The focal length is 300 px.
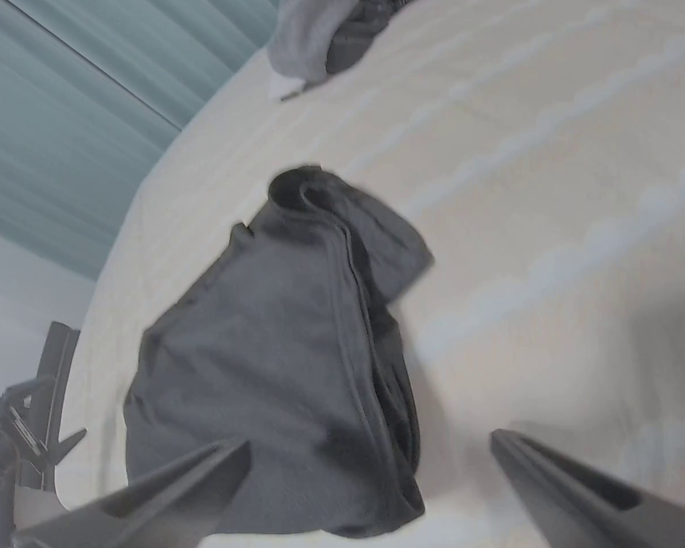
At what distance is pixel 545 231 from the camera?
114 millimetres

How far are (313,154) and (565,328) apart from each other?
0.815 ft

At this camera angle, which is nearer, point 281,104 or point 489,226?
point 489,226

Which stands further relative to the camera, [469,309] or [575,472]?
[469,309]

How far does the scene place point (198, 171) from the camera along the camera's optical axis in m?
0.548

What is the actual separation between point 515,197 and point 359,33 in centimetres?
33.3

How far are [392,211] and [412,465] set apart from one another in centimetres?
13.2

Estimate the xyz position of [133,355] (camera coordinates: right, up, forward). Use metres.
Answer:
(-0.309, -0.114, 0.377)

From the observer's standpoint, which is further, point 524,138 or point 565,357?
point 524,138

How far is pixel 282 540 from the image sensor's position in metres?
0.129

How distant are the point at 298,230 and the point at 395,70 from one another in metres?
0.196

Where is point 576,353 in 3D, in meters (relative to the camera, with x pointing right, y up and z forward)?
(0.086, -0.029, 0.088)

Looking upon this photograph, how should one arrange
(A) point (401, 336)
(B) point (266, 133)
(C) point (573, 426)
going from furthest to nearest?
(B) point (266, 133) > (A) point (401, 336) > (C) point (573, 426)

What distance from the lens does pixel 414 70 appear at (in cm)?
23.6

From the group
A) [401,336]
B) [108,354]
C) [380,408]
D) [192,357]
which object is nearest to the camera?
[380,408]

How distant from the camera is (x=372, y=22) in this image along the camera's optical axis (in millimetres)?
328

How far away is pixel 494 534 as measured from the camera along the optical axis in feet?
0.261

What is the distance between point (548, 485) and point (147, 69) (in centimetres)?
187.0

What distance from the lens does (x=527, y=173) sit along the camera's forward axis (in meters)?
0.131

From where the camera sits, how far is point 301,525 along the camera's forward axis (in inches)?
4.69

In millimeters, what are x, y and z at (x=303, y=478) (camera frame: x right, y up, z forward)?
(-21, -100, 127)

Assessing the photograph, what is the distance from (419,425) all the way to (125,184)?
2146 millimetres

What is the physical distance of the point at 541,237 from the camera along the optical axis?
11.4 cm
